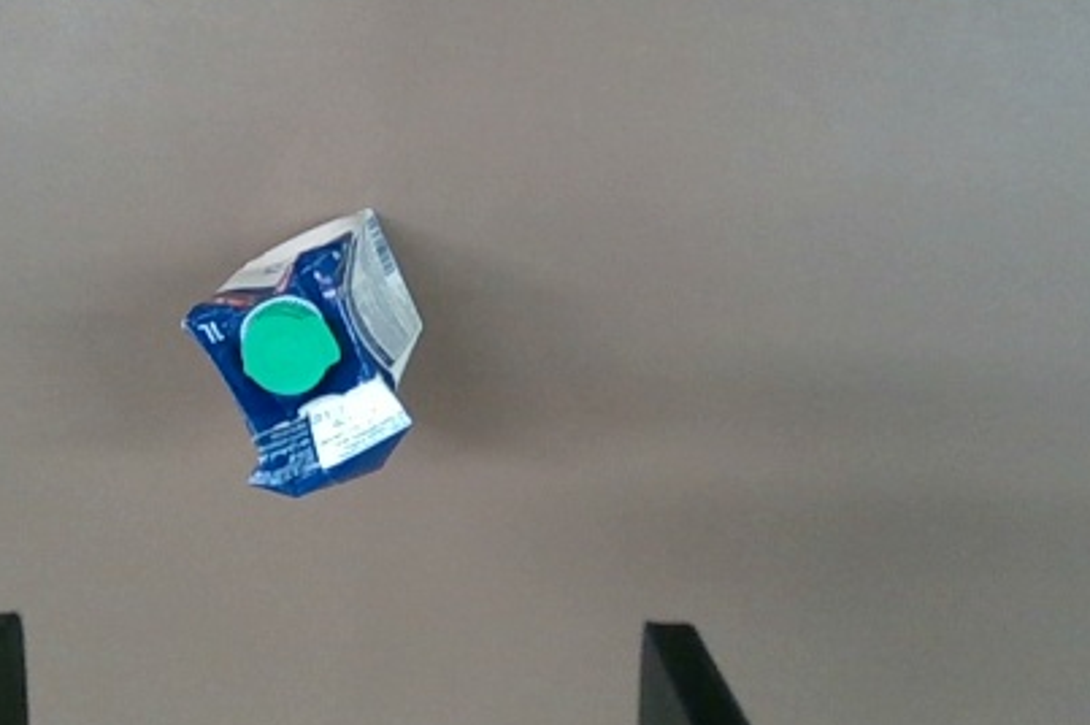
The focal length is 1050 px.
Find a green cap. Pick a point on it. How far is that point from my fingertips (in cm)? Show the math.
Where the fingertips would meet: at (343, 647), depth: about 16.4 cm
Green cap: at (288, 344), depth: about 38.9 cm
Forward = object depth - fingertip depth = 38.9 - 16.4 = 22.5 cm
Right of the fingertips: about -3.5 cm
Down from the fingertips: about -3.1 cm
Distance = sqrt(forward^2 + right^2 + down^2) = sqrt(22.5^2 + (-3.5)^2 + (-3.1)^2) = 23.0 cm
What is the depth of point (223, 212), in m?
0.559
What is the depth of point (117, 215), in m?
0.560
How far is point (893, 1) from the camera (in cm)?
54.0
